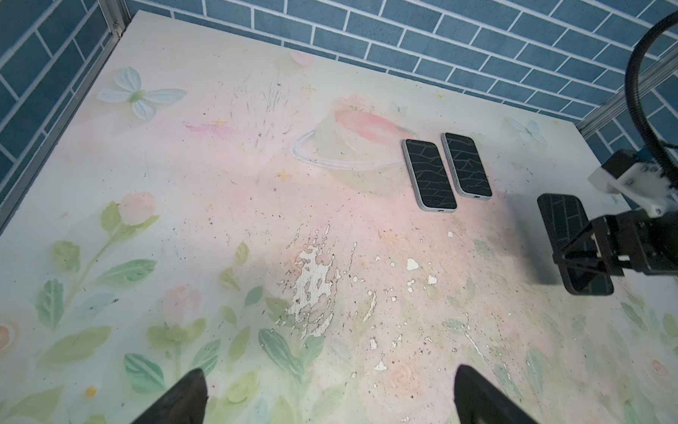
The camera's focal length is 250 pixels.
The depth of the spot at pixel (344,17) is 55cm.
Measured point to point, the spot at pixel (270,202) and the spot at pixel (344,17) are 42cm apart.
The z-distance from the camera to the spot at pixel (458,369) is 9cm.
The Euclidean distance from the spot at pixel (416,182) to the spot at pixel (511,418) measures 41cm.
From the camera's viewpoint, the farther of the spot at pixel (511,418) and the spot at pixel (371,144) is the spot at pixel (371,144).
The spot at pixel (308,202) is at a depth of 38cm.
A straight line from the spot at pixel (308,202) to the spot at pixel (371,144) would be 18cm long.
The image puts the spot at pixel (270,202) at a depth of 36cm.
